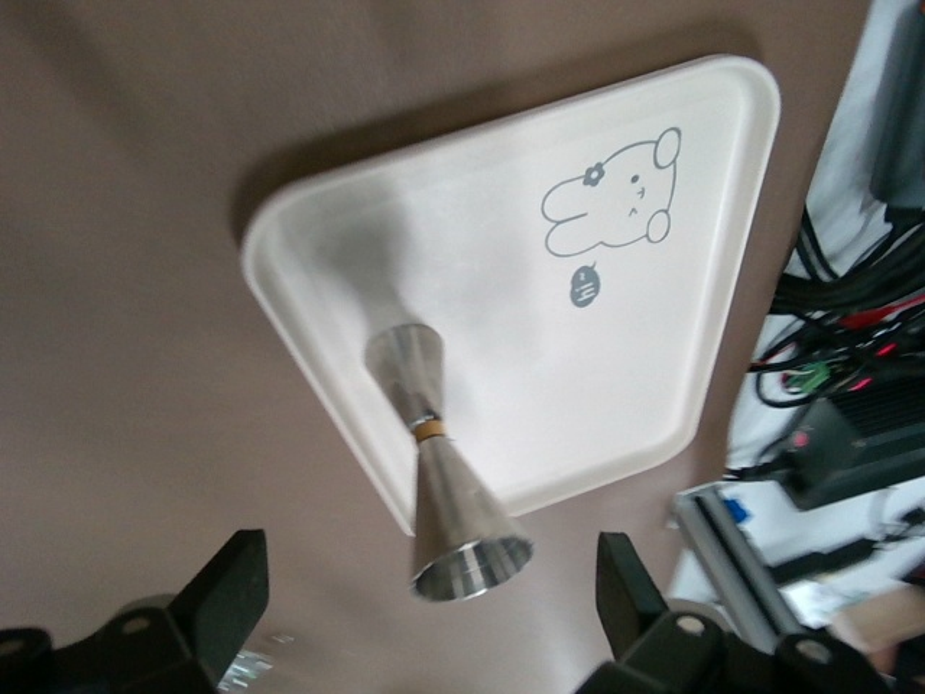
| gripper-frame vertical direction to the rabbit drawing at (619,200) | up |
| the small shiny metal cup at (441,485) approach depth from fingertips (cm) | 4.2 |
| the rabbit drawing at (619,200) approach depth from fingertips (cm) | 9.4 |
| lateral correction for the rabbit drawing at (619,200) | right |
